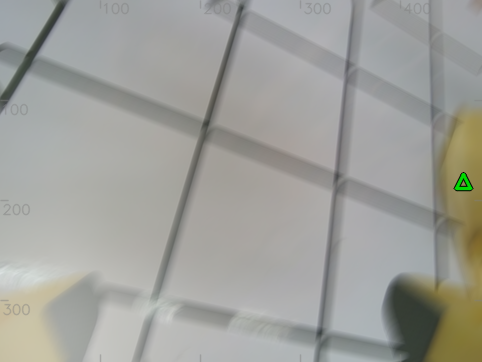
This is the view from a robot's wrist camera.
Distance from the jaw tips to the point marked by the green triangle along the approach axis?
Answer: 0.166 m
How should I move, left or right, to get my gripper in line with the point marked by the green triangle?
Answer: Right
